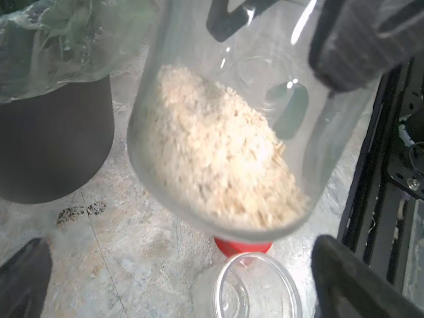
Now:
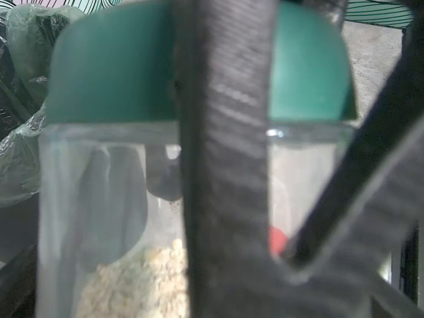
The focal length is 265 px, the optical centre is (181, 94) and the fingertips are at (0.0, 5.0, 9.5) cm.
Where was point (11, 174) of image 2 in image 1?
out of view
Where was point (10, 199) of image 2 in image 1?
out of view
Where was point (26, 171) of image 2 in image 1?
[11, 70]
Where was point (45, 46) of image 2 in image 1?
out of view
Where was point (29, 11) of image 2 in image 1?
out of view
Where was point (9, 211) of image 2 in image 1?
out of view
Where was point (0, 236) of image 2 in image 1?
out of view
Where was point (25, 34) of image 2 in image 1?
out of view
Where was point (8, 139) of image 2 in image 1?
out of view
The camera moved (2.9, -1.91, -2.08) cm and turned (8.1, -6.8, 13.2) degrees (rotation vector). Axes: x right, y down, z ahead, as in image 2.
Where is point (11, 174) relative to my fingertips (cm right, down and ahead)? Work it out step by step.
Match in image 1: out of view, so can't triangulate
Depth ~ 16.5 cm
Right of the camera ~ -10.6 cm
Down from the camera ~ 4.6 cm
Offset = (right, down, depth) - fingertips = (-10.6, 4.6, 16.5) - (0.0, 5.0, 9.5) = (-10.6, -0.4, 7.0) cm
Between the fingers? no
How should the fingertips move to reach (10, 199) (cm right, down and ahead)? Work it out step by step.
Match in image 1: out of view, so can't triangulate
Depth ~ 17.5 cm
Right of the camera ~ -11.3 cm
Down from the camera ~ 6.5 cm
Offset = (right, down, depth) - fingertips = (-11.3, 6.5, 17.5) - (0.0, 5.0, 9.5) = (-11.3, 1.5, 8.0) cm
Between the fingers? no
